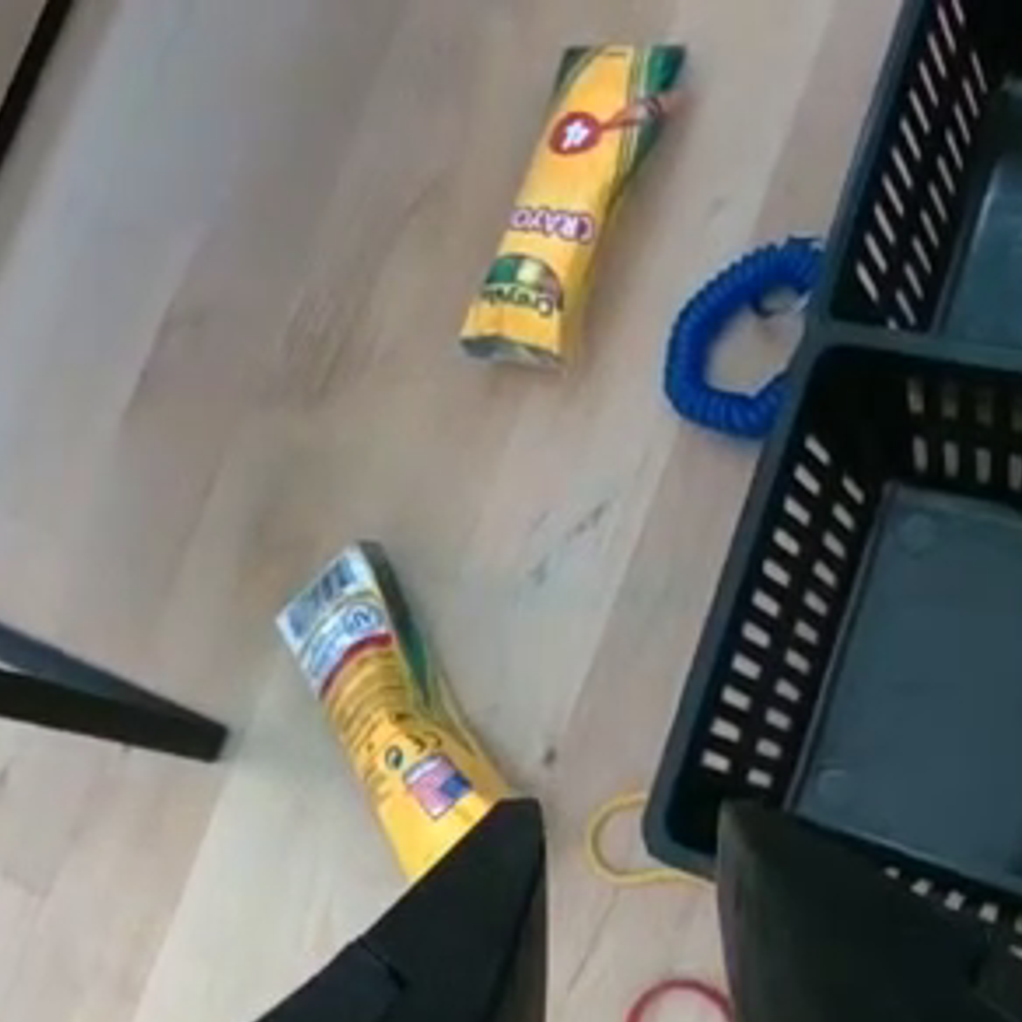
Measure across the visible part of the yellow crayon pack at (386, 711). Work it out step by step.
Physical span ~ 2.9 cm
Edges: (341, 737), (439, 682)
Span in pixels = sqrt((439 - 341)**2 + (737 - 682)**2) = 112 px
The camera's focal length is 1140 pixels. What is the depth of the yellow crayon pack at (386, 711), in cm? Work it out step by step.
Distance = focal length * physical span / span in pixels = 1140 * 2.9 / 112 = 29.5 cm
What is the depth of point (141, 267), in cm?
39.0
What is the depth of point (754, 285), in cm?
29.0
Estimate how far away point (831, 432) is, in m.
0.239
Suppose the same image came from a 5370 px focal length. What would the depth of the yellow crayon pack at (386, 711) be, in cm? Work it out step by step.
Distance = focal length * physical span / span in pixels = 5370 * 2.9 / 112 = 139.0 cm
